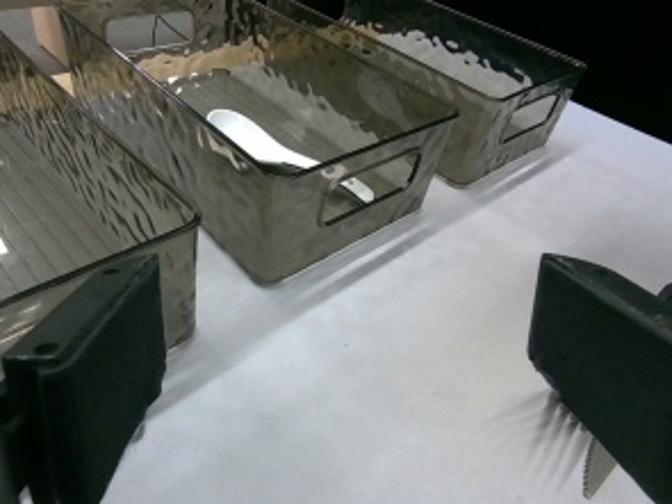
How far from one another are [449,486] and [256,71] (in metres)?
0.38

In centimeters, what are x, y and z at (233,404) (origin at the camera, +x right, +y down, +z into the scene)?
(-4.7, 7.0, 22.4)

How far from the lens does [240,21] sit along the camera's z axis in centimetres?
44.1

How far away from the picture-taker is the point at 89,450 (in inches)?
2.66

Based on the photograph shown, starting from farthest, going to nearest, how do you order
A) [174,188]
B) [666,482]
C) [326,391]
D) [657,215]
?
1. [657,215]
2. [326,391]
3. [174,188]
4. [666,482]

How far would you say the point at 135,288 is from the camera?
84 mm

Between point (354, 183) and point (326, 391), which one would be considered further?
point (354, 183)

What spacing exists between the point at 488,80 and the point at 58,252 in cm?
42.1

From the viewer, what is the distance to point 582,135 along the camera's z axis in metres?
0.52

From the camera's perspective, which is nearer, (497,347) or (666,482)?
(666,482)

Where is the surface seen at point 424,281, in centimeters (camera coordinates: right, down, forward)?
(5.4, 1.8, 30.9)

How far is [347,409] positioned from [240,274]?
100 mm

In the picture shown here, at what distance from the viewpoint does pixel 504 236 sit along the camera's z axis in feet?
1.18

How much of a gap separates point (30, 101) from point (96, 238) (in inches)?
4.17

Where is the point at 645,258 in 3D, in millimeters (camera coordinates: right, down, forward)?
(226, 5, 372)

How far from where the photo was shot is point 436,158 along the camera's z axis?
328mm

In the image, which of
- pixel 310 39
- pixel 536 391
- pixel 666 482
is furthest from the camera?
pixel 310 39

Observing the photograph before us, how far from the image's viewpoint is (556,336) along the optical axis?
0.09m

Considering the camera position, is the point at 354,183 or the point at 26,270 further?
the point at 354,183

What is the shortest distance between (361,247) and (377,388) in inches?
4.08

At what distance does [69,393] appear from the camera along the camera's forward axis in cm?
6.2

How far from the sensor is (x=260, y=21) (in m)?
0.42

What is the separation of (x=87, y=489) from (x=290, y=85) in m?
0.40
